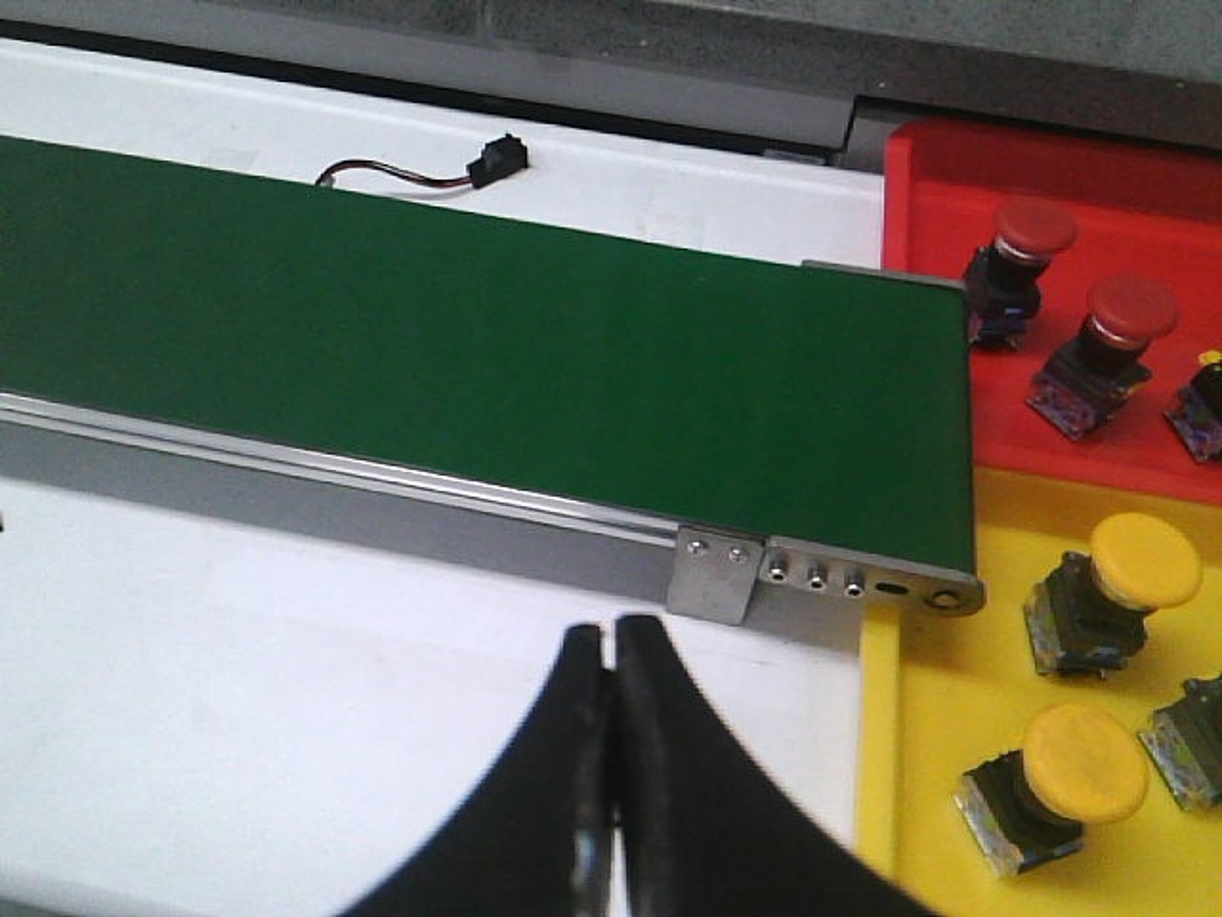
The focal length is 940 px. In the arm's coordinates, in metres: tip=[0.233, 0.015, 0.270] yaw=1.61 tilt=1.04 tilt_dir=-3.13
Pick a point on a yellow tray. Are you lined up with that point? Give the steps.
Yellow tray: pixel (951, 688)
Going straight down, the gripper lands: below the image
Error right in the image ≈ 0.145 m
Error up in the image ≈ 0.115 m
Image right, in the arm's axes = (cos(yaw), sin(yaw)) = (cos(1.61), sin(1.61)) = (-0.039, 0.999)
Image up, in the arm's axes = (-sin(yaw), cos(yaw)) = (-0.999, -0.039)
Move = error right × image right + error up × image up = 0.145 × (-0.039, 0.999) + 0.115 × (-0.999, -0.039) = (-0.121, 0.140) m
Target = tip + move = (0.233, 0.015) + (-0.121, 0.140) = (0.112, 0.155) m
Length of the move = √((-0.121)² + 0.140²) = 0.185 m
Lined up (within 0.02 m)? 0.185 ≥ 0.02, so no
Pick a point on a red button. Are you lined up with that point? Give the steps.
Red button: pixel (1037, 228)
Going straight down, the gripper lands: below the image
Error right in the image ≈ 0.206 m
Error up in the image ≈ 0.306 m
Image right, in the arm's axes = (cos(yaw), sin(yaw)) = (cos(1.61), sin(1.61)) = (-0.039, 0.999)
Image up, in the arm's axes = (-sin(yaw), cos(yaw)) = (-0.999, -0.039)
Move = error right × image right + error up × image up = 0.206 × (-0.039, 0.999) + 0.306 × (-0.999, -0.039) = (-0.314, 0.194) m
Target = tip + move = (0.233, 0.015) + (-0.314, 0.194) = (-0.081, 0.209) m
Length of the move = √((-0.314)² + 0.194²) = 0.369 m
Lined up (within 0.02 m)? 0.369 ≥ 0.02, so no
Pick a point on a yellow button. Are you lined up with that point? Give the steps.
Yellow button: pixel (1083, 763)
Going straight down, the gripper lands: below the image
Error right in the image ≈ 0.149 m
Error up in the image ≈ 0.057 m
Image right, in the arm's axes = (cos(yaw), sin(yaw)) = (cos(1.61), sin(1.61)) = (-0.039, 0.999)
Image up, in the arm's axes = (-sin(yaw), cos(yaw)) = (-0.999, -0.039)
Move = error right × image right + error up × image up = 0.149 × (-0.039, 0.999) + 0.057 × (-0.999, -0.039) = (-0.063, 0.147) m
Target = tip + move = (0.233, 0.015) + (-0.063, 0.147) = (0.170, 0.162) m
Length of the move = √((-0.063)² + 0.147²) = 0.160 m
Lined up (within 0.02 m)? 0.160 ≥ 0.02, so no
